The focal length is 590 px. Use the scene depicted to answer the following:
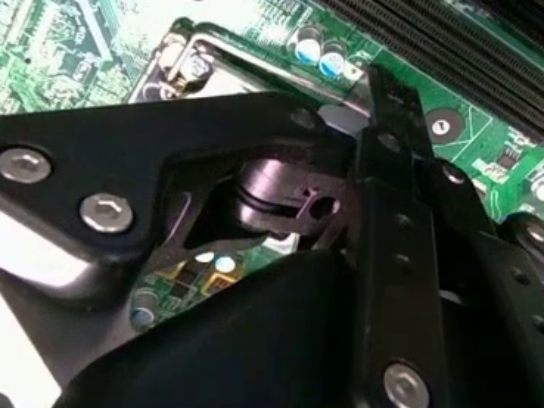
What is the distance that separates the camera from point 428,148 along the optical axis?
133 mm

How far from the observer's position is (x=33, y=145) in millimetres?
79

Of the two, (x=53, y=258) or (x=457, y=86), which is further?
(x=457, y=86)

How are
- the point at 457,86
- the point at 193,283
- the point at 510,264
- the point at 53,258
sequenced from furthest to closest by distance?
the point at 193,283 > the point at 457,86 > the point at 510,264 > the point at 53,258

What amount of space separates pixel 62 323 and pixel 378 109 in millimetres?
85

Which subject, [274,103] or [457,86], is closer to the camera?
[274,103]

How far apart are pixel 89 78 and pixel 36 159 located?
85 millimetres

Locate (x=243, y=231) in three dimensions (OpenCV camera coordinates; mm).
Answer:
(-5, 5, 117)

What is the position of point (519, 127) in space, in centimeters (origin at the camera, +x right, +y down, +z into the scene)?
(6.6, -2.0, 15.0)

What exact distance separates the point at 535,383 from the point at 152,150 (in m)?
0.061

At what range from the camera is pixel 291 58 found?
14.7 cm

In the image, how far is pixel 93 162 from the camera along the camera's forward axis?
81 mm

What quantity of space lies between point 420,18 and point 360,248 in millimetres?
72

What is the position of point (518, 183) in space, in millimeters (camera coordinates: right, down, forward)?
(73, -6, 166)

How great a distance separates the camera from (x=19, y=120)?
81 mm

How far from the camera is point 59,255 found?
7.0cm

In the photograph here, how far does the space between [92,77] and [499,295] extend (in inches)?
4.55

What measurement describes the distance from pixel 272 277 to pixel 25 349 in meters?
0.031

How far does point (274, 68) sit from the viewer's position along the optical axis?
149 mm

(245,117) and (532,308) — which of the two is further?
(245,117)

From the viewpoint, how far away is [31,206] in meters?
0.071

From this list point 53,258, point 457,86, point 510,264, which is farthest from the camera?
point 457,86

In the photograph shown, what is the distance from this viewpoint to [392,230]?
90 mm
